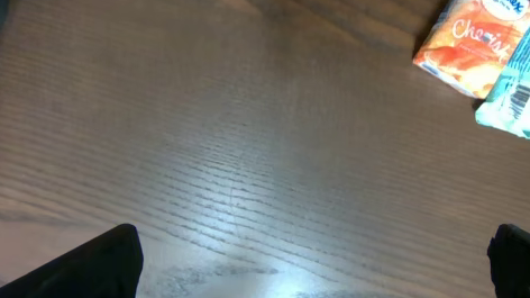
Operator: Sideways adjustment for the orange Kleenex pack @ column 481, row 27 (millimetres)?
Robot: right by 113
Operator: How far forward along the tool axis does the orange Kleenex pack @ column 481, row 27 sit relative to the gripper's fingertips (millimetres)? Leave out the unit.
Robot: 172
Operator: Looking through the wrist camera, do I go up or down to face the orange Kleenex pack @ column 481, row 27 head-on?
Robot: up
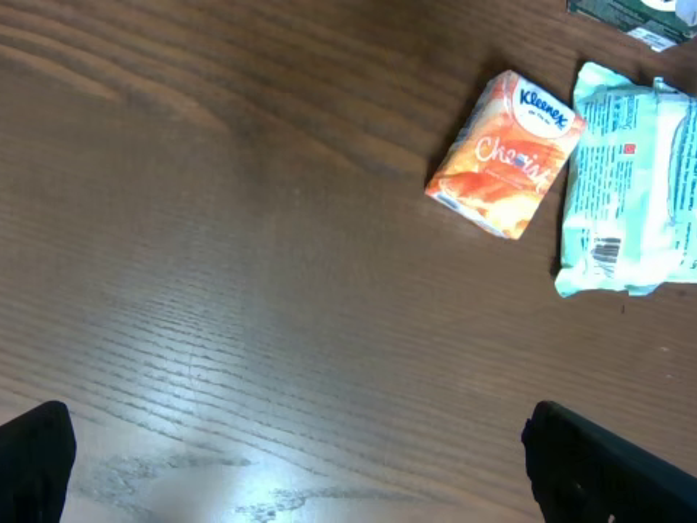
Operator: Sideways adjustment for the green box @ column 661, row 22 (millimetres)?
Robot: right by 195
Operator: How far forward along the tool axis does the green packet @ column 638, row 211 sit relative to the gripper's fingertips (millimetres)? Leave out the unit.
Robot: 158
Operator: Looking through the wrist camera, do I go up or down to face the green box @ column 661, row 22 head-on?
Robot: up
